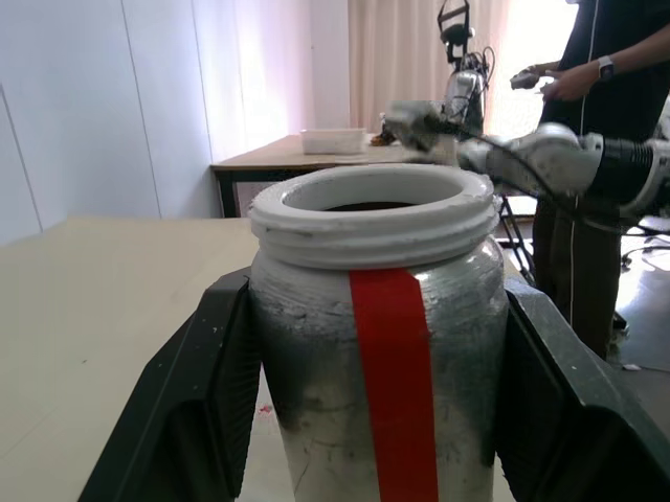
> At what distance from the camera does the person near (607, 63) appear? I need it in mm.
Roughly 905 millimeters.
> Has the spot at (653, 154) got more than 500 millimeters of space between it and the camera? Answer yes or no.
No.
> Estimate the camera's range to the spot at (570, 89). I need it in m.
Roughly 0.933 meters.
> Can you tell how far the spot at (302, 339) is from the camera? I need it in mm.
Roughly 67 millimeters.
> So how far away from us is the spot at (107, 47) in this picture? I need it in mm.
Roughly 837 millimeters.
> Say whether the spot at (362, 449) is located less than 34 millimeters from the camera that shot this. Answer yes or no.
No.
